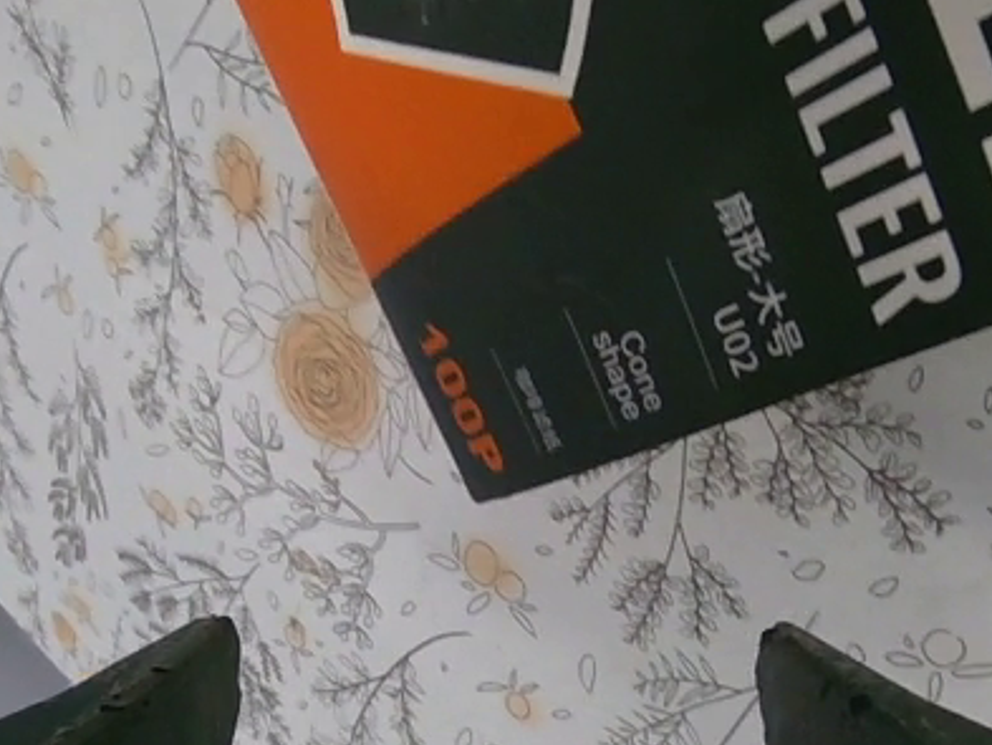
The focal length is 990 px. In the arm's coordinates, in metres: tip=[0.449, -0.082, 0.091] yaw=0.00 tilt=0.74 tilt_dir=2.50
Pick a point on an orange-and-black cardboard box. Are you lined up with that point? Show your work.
Orange-and-black cardboard box: at (667, 167)
Spot straight below the gripper: (716, 484)
Offset right in the image ≈ 0.015 m, after correcting for the viewing angle (in raw pixels, the point is left of the landing spot)
Offset up in the image ≈ 0.069 m
Image right, in the arm's axes = (cos(yaw), sin(yaw)) = (cos(0.00), sin(0.00)) = (1.000, 0.000)
Image up, in the arm's axes = (-sin(yaw), cos(yaw)) = (0.000, 1.000)
Move = offset right × image right + offset up × image up = 0.015 × (1.000, 0.000) + 0.069 × (0.000, 1.000) = (0.015, 0.069) m
New position = tip + move = (0.449, -0.082) + (0.015, 0.069) = (0.464, -0.013) m
Length of the move = √(0.015² + 0.069²) = 0.071 m
Lined up (within 0.02 m)? 0.071 ≥ 0.02, so no
